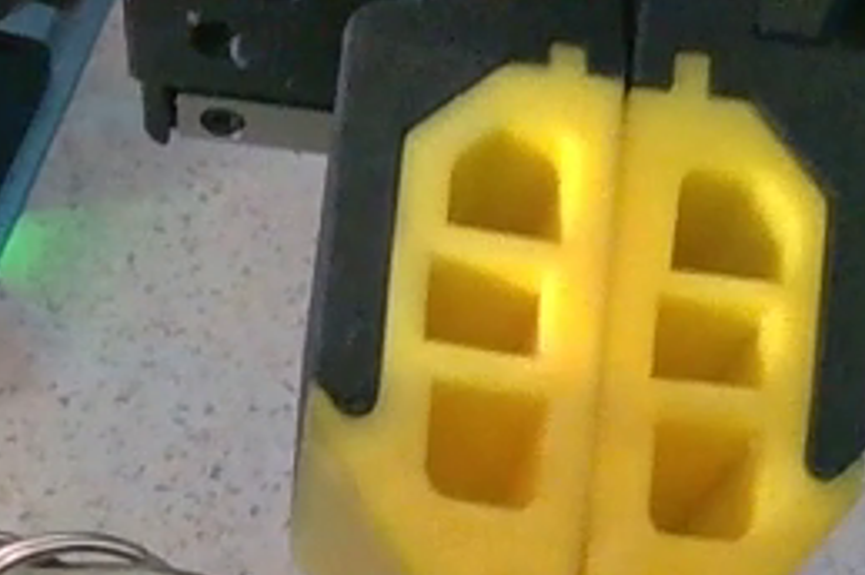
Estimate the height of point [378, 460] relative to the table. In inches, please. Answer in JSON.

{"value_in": 9.4}

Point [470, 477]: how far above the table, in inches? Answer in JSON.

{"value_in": 9.2}

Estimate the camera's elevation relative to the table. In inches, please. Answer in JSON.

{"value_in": 12.9}

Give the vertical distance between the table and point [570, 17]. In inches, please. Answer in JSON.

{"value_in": 10.3}

